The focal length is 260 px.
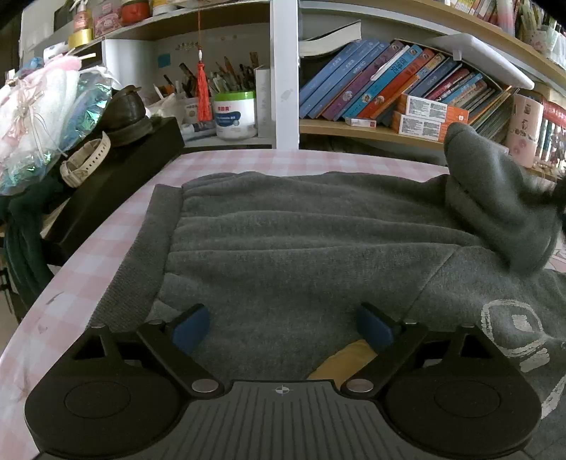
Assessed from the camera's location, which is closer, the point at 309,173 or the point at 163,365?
the point at 163,365

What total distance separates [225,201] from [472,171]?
0.208 m

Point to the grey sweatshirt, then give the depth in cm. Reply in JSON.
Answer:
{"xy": [300, 247], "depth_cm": 15.7}

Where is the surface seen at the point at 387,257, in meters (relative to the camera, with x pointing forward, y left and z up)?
(0.148, -0.062, -0.007)

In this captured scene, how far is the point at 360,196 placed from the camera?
0.229m

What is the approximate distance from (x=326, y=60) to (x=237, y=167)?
296mm

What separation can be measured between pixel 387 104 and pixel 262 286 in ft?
1.500

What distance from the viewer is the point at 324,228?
6.83 inches

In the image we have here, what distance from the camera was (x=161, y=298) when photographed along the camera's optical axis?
13.3 centimetres

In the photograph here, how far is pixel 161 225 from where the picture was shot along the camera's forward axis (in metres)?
0.168

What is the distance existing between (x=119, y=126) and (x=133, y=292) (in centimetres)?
33.0

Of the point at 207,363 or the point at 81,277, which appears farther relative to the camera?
the point at 81,277

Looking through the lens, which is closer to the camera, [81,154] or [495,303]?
[495,303]

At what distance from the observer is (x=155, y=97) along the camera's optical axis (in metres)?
0.530

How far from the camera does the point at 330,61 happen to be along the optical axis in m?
0.407

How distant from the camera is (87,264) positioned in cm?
19.2

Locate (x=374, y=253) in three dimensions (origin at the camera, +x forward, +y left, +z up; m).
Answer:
(0.150, -0.054, -0.005)

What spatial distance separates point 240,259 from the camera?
149 millimetres
